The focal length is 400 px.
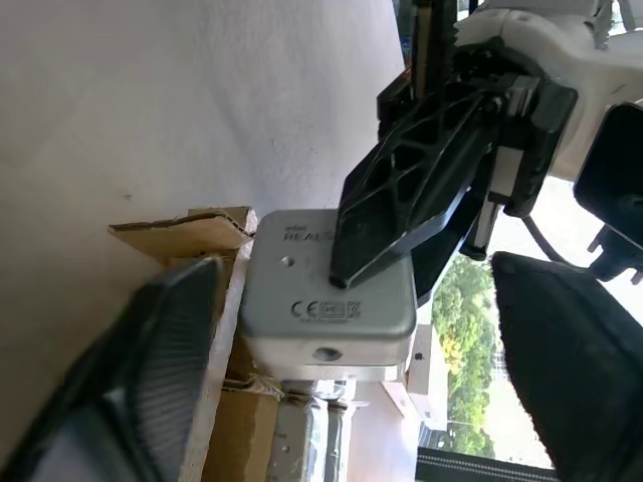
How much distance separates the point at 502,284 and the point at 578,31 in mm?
110

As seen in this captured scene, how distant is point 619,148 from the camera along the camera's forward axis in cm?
12.2

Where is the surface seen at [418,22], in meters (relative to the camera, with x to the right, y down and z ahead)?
(0.031, -0.066, 0.119)

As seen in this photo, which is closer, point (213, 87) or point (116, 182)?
point (116, 182)

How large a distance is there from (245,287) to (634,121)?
125 millimetres

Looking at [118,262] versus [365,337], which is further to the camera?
[118,262]

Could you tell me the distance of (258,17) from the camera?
0.668 feet

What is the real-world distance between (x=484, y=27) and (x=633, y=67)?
5.1 cm

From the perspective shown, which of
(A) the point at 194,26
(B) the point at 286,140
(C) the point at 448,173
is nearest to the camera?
(C) the point at 448,173

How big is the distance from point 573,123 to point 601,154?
16mm

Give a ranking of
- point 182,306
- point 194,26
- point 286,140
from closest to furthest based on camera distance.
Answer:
point 182,306 < point 194,26 < point 286,140

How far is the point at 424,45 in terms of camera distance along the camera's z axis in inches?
4.77

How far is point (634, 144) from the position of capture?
0.118m

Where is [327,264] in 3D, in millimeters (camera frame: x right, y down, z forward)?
(3, 6, 100)

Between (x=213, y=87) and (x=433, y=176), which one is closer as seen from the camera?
(x=433, y=176)

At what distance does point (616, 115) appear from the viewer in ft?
0.401

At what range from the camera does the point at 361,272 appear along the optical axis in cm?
9.2

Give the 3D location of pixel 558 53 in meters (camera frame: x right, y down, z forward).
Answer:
(0.085, -0.066, 0.138)

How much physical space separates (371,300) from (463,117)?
5.9 cm

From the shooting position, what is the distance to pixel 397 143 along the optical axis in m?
0.107

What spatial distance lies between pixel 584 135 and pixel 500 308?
8.7 cm

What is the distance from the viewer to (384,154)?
0.347 feet

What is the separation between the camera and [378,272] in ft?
0.311
